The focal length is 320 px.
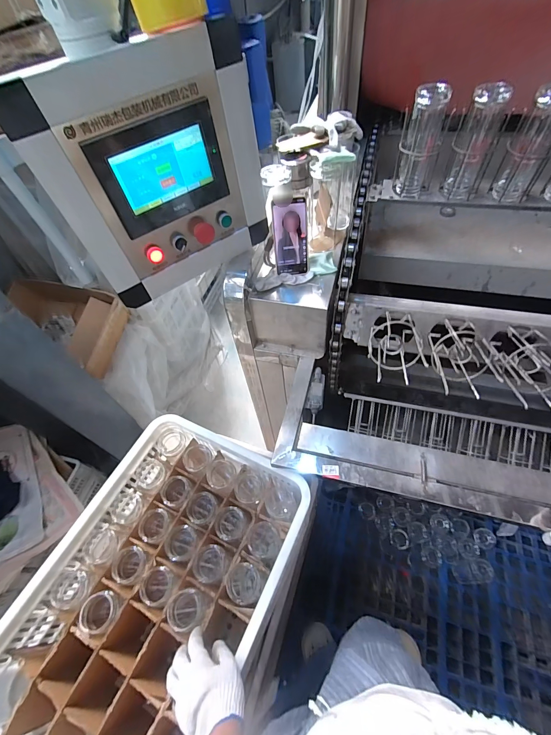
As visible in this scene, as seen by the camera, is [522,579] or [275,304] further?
[522,579]

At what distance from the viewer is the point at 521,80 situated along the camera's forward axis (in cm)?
88.0

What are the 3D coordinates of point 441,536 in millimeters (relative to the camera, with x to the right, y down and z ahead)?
(599, 612, 1138)

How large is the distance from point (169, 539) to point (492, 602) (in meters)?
1.233

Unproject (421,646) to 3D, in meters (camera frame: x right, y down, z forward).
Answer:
(0.514, 0.978, 1.106)

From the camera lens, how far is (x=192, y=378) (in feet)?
6.530

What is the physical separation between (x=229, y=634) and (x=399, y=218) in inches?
49.99

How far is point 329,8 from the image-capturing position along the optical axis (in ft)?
2.637

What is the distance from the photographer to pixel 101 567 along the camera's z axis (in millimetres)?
658

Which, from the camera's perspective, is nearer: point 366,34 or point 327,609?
point 366,34

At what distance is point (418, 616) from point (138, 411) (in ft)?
4.527

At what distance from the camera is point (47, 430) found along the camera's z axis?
4.691 feet

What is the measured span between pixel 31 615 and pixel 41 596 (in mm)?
66

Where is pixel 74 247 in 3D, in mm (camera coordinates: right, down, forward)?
(-367, -220, 575)

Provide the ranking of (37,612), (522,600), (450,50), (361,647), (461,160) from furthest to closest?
(522,600)
(450,50)
(461,160)
(37,612)
(361,647)

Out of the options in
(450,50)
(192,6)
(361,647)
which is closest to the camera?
(192,6)

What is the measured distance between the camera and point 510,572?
1.212 metres

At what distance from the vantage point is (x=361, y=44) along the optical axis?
90.2 centimetres

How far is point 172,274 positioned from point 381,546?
1.316 metres

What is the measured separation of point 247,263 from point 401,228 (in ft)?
1.938

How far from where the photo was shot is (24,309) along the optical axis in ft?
5.297

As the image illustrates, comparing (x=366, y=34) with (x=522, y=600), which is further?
(x=522, y=600)

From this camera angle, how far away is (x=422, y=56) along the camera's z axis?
926 mm
